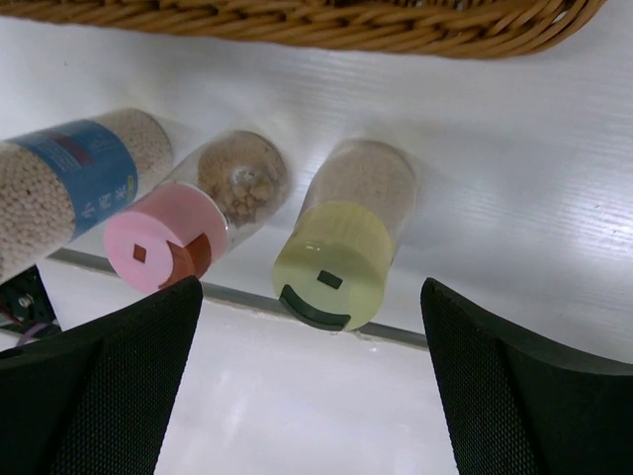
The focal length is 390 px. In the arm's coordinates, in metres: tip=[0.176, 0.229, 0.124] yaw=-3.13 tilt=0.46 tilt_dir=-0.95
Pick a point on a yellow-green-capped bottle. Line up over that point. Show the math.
Yellow-green-capped bottle: pixel (331, 259)
Going straight down, the gripper lands at: (314, 275)
Offset right in the picture ~ 0.006 m
Offset up in the picture ~ 0.008 m
Picture right, in the arm's axes = (cos(yaw), sin(yaw)) = (cos(-3.13), sin(-3.13)) = (-1.000, -0.012)
Picture up, in the arm's axes = (-sin(yaw), cos(yaw)) = (0.012, -1.000)
Move = offset right * picture right + offset up * picture up = 0.006 * (-1.000, -0.012) + 0.008 * (0.012, -1.000) = (-0.006, -0.008) m
Target = tip + move = (0.176, 0.229) + (-0.006, -0.008) = (0.170, 0.221) m
Length of the move = sqrt((-0.006)**2 + (-0.008)**2) = 0.010 m
Lined up before the move (within 0.02 m)? 0.010 < 0.02, so yes
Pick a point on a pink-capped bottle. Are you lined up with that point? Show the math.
Pink-capped bottle: pixel (163, 237)
Going straight down, the gripper lands at: (314, 275)
Offset right in the picture ~ -0.068 m
Offset up in the picture ~ 0.008 m
Picture right, in the arm's axes = (cos(yaw), sin(yaw)) = (cos(-3.13), sin(-3.13)) = (-1.000, -0.012)
Picture up, in the arm's axes = (-sin(yaw), cos(yaw)) = (0.012, -1.000)
Move = offset right * picture right + offset up * picture up = -0.068 * (-1.000, -0.012) + 0.008 * (0.012, -1.000) = (0.068, -0.007) m
Target = tip + move = (0.176, 0.229) + (0.068, -0.007) = (0.244, 0.222) m
Length of the move = sqrt(0.068**2 + (-0.007)**2) = 0.068 m
Lined up (within 0.02 m)? 0.068 >= 0.02, so no
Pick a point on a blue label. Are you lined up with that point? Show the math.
Blue label: pixel (73, 183)
Going straight down, the gripper lands at: (314, 275)
Offset right in the picture ~ -0.134 m
Offset up in the picture ~ 0.019 m
Picture right, in the arm's axes = (cos(yaw), sin(yaw)) = (cos(-3.13), sin(-3.13)) = (-1.000, -0.012)
Picture up, in the arm's axes = (-sin(yaw), cos(yaw)) = (0.012, -1.000)
Move = offset right * picture right + offset up * picture up = -0.134 * (-1.000, -0.012) + 0.019 * (0.012, -1.000) = (0.134, -0.017) m
Target = tip + move = (0.176, 0.229) + (0.134, -0.017) = (0.310, 0.212) m
Length of the move = sqrt(0.134**2 + (-0.017)**2) = 0.135 m
Lined up (within 0.02 m)? 0.135 >= 0.02, so no
